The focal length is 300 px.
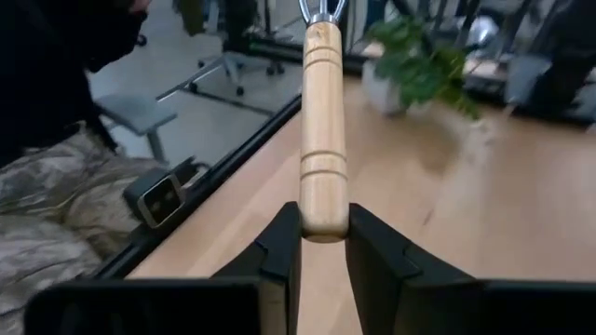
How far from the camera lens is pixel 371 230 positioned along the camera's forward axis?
0.267 ft

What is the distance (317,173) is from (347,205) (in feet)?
0.048

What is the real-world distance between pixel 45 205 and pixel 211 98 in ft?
5.956

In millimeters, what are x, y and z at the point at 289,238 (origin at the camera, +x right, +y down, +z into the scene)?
(-2, 18, 77)

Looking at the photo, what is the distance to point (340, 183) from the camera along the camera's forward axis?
0.100 m

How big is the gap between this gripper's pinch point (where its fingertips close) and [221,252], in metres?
0.216

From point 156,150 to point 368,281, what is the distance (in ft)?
2.649

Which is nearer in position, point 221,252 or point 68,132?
point 221,252

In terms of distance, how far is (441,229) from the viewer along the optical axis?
30.8 cm

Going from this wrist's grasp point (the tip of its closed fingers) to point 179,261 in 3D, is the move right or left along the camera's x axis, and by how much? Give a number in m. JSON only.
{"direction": "left", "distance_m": 0.124}

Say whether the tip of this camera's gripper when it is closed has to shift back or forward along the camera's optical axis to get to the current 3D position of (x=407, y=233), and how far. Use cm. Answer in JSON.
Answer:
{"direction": "forward", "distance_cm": 19.7}

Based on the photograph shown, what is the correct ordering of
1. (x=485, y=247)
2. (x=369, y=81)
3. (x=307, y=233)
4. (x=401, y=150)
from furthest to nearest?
(x=369, y=81)
(x=401, y=150)
(x=485, y=247)
(x=307, y=233)

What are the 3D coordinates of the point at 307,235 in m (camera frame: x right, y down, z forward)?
(0.003, 0.022, 0.094)

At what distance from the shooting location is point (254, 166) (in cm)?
39.2

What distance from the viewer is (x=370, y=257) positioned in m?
0.075

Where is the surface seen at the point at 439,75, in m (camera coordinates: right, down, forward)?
(0.184, -0.117, 0.390)

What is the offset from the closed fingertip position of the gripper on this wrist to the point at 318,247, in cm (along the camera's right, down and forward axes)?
(1.0, 6.1, 18.8)

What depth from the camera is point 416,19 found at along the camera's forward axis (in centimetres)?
42.3

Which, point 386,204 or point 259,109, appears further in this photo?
point 259,109

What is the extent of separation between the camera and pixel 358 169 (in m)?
0.380

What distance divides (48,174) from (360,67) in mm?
590

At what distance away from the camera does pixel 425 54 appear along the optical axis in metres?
0.398

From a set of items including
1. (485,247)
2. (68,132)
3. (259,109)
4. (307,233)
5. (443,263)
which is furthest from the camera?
(259,109)

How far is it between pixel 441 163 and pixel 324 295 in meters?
0.234

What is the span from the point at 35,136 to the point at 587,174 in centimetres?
82.9

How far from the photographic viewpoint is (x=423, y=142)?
41.7 cm

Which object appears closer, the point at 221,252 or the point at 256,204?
the point at 221,252
